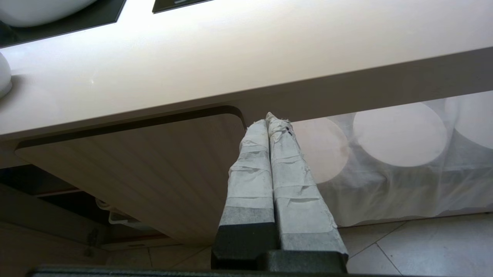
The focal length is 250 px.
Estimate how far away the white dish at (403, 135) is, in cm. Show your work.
True size ≈ 24.4 cm
Endpoints: (359, 143), (446, 129)
Size in the image = √((446 − 359)² + (143 − 129)²) = 88 px
Distance = focal length × true size ÷ size in the image = 250 × 24.4 ÷ 88 = 69.3 cm
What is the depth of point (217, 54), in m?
0.380
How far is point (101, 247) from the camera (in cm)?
109.8
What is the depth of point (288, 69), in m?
0.329
